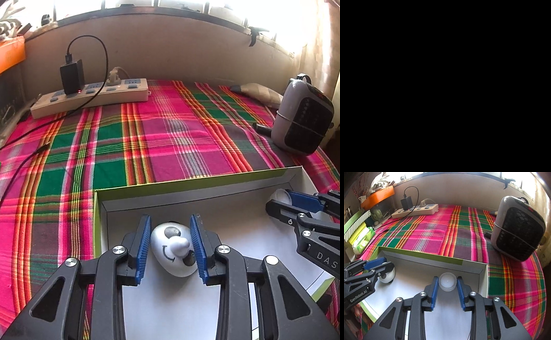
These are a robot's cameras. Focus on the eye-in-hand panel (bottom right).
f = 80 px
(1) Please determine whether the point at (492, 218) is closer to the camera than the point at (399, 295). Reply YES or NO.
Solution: NO
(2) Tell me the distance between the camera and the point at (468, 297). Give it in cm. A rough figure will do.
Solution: 7
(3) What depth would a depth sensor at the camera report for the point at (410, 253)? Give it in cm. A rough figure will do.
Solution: 13
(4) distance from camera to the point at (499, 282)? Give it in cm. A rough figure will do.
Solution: 12
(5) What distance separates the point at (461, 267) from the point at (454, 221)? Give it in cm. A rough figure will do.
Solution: 18
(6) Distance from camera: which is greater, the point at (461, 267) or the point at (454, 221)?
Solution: point at (454, 221)
